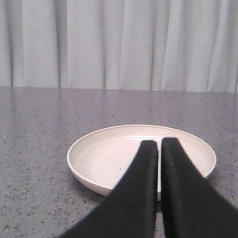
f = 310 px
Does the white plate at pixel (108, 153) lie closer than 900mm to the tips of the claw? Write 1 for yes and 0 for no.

1

